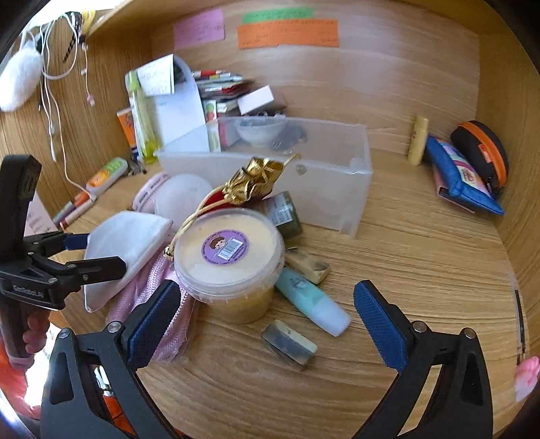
Operator: Does this frame include the teal tube?
Robot: yep
Operator: What's the camera depth reading for pixel (x=405, y=196) (centimetres)?
Robot: 25.3 centimetres
Operator: what depth is pixel (x=235, y=83) at
Use centimetres.
Robot: 30.8 centimetres
